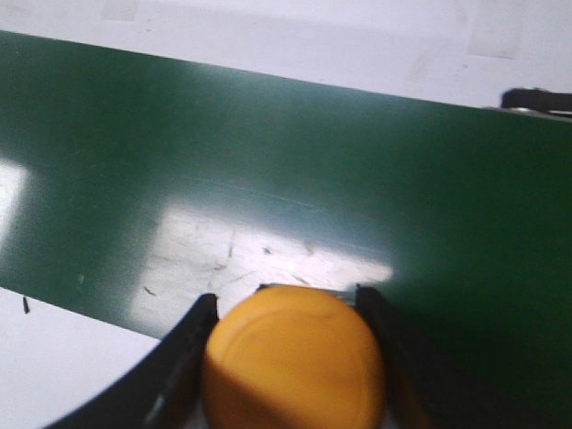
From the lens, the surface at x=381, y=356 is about 0.088 m away.
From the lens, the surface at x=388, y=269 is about 0.211 m away.
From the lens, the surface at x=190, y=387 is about 0.081 m away.
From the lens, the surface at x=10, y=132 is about 0.272 m away.
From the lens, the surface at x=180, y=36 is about 0.343 m away.
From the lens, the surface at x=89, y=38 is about 0.359 m away.
